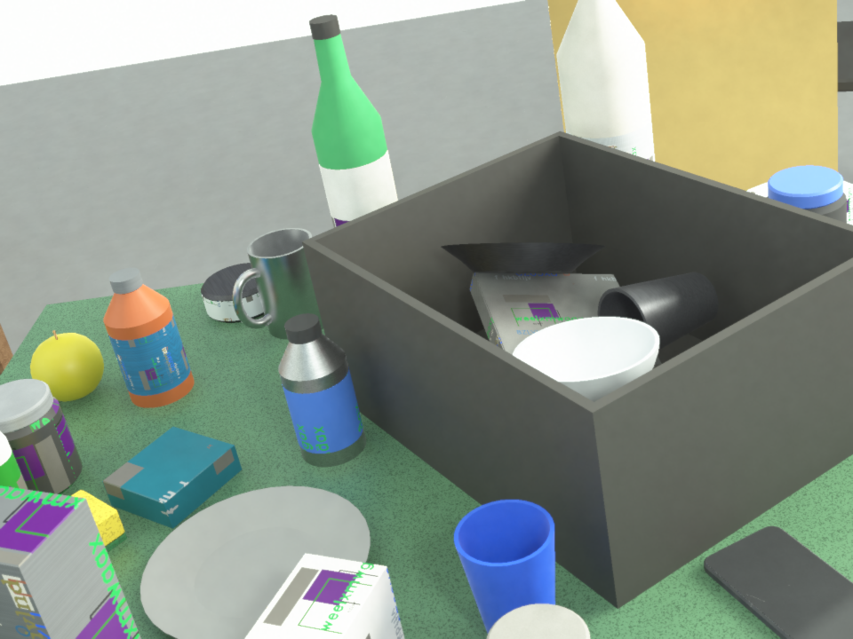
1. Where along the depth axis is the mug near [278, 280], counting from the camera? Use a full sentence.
The estimated depth of the mug near [278, 280] from the camera is 1243 mm.
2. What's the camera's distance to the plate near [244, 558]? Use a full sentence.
The distance between the lens and the plate near [244, 558] is 965 mm.
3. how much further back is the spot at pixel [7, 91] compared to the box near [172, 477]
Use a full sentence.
The spot at pixel [7, 91] is more remote from the camera than the box near [172, 477] by 4527 mm.
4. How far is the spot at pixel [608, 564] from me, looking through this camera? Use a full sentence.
The estimated depth of the spot at pixel [608, 564] from the camera is 835 mm.
